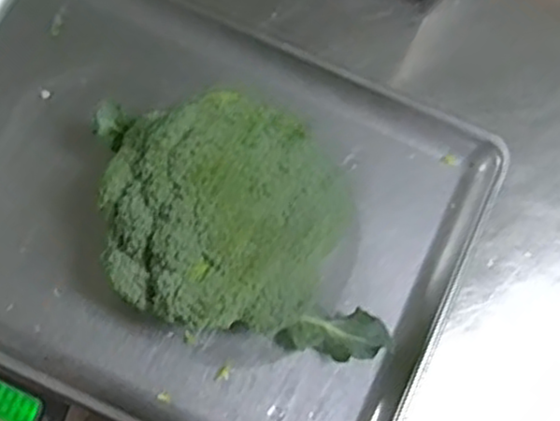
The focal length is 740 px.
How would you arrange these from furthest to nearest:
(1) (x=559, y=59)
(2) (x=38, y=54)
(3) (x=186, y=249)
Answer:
1. (1) (x=559, y=59)
2. (2) (x=38, y=54)
3. (3) (x=186, y=249)

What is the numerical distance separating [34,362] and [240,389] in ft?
0.387

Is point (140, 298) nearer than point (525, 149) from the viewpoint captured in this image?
Yes

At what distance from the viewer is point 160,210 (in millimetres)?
343

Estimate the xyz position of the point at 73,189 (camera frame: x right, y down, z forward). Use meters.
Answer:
(-0.123, -0.012, 0.436)

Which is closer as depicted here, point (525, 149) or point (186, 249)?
point (186, 249)

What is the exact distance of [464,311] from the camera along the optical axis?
54.9 cm

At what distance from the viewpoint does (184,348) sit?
0.413 m

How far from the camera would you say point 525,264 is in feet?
1.851

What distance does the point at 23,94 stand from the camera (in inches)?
17.66

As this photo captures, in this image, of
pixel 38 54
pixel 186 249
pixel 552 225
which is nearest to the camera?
pixel 186 249

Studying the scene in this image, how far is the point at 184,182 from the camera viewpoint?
1.107ft

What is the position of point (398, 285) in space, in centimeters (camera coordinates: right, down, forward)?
(6.8, 4.5, 43.4)

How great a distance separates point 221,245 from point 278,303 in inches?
1.93

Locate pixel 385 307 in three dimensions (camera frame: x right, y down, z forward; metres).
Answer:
(0.060, 0.056, 0.427)

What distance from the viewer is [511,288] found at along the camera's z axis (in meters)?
0.557

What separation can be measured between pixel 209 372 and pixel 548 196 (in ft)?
1.025

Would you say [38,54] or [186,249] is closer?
[186,249]

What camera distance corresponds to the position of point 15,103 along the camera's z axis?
44.7 centimetres

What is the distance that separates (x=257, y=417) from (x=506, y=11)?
1.416ft

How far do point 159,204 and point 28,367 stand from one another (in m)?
0.139

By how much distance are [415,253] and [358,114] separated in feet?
0.305

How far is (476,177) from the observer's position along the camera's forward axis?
0.454m
